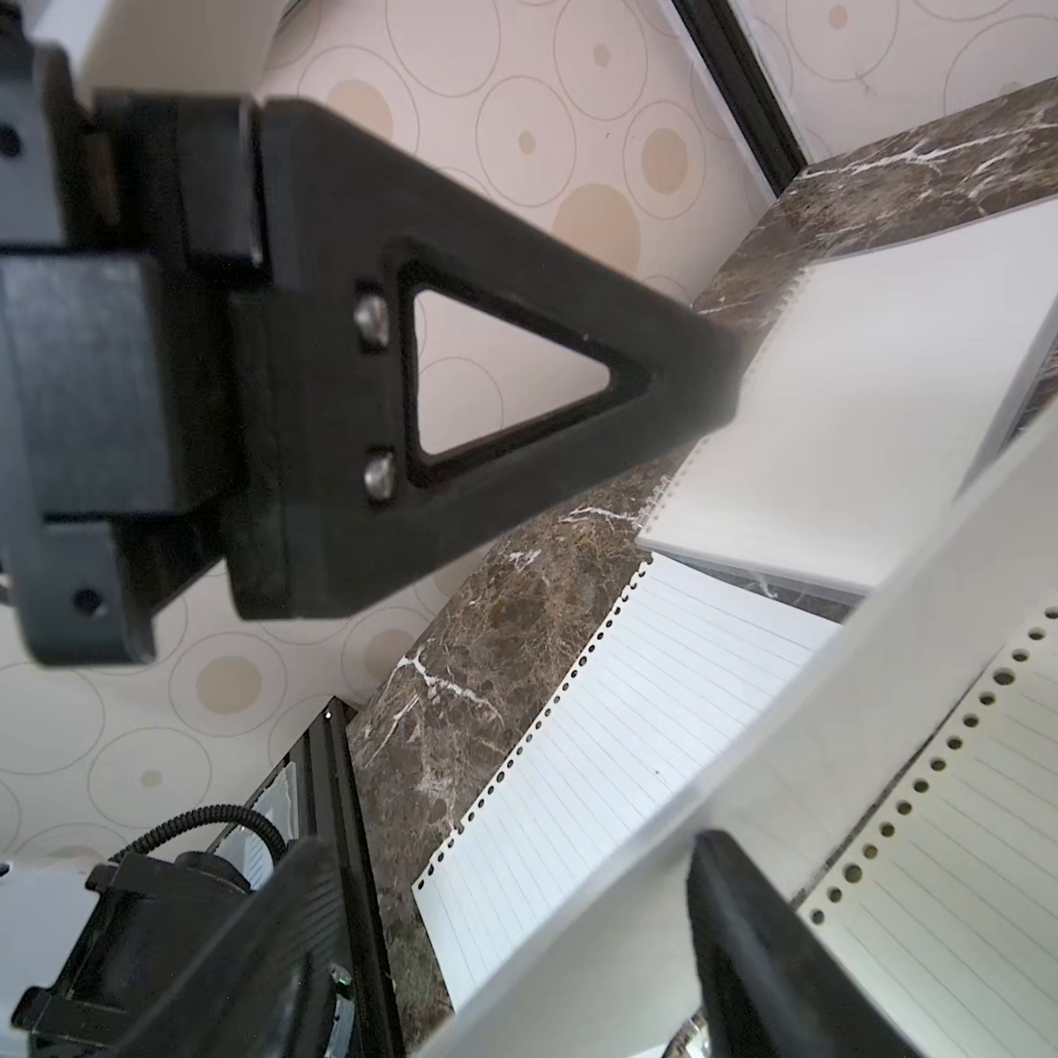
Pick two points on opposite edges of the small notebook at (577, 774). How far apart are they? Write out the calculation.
Actual span ~ 25.2 cm
Edges: (430, 936), (744, 591)
Span in pixels = sqrt((744 - 430)**2 + (936 - 591)**2) = 466 px
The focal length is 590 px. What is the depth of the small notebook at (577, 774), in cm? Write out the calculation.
Depth = focal length * actual span / span in pixels = 590 * 25.2 / 466 = 31.9 cm
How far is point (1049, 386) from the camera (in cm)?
27.7
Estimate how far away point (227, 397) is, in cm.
7.8
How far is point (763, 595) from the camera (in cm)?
31.6
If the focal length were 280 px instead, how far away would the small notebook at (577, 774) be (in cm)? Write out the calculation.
Depth = focal length * actual span / span in pixels = 280 * 25.2 / 466 = 15.1 cm
